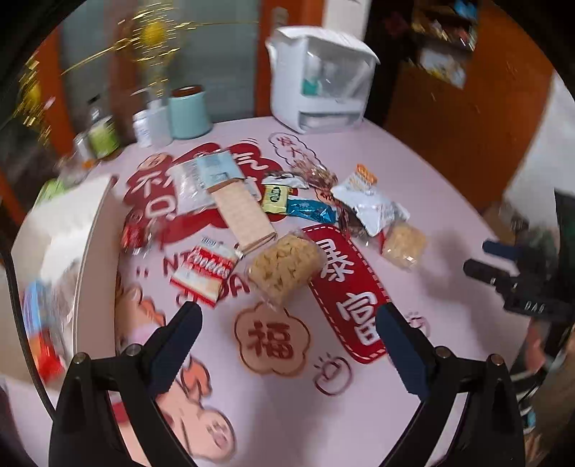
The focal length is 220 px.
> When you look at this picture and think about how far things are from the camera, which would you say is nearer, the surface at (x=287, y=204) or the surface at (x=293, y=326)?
surface at (x=293, y=326)
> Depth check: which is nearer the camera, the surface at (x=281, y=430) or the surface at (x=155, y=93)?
surface at (x=281, y=430)
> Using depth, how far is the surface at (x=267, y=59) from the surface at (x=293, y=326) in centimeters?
67.4
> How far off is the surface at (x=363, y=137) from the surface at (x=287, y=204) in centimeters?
41.7
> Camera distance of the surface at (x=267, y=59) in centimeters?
47.4
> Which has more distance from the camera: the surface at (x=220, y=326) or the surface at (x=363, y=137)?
surface at (x=363, y=137)
